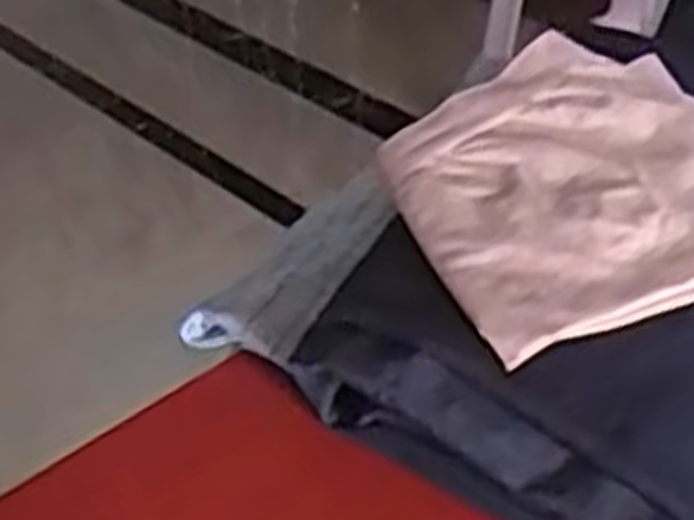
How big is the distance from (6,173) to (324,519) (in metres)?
1.359

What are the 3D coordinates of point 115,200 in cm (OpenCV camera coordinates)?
(-30.7, -7.9, 169.3)

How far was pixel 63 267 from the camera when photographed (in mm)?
1626

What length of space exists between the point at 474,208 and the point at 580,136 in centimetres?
7.2

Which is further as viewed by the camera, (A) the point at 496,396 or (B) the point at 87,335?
(B) the point at 87,335

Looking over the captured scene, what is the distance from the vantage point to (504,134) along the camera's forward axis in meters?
0.626

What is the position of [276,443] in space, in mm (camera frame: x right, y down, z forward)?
(-32, 84, 590)

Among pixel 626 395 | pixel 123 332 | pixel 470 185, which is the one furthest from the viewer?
pixel 123 332

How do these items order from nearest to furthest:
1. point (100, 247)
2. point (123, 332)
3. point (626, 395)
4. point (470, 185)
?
point (626, 395) → point (470, 185) → point (123, 332) → point (100, 247)

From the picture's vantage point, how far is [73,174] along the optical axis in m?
1.740

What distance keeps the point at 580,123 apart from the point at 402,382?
0.544ft

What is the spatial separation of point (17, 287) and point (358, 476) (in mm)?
1113

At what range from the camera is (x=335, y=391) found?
0.599 meters

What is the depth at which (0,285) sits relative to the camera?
161.9 centimetres

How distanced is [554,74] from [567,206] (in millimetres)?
82

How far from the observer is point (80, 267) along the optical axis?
1635 mm

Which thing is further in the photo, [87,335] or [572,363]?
[87,335]

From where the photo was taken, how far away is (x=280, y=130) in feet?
7.339

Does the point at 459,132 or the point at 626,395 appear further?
the point at 459,132

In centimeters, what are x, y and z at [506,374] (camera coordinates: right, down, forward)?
(6.8, 4.9, 55.2)

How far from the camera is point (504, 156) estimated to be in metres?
0.615

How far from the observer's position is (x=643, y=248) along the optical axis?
1.910 ft

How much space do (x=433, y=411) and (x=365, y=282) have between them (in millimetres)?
83
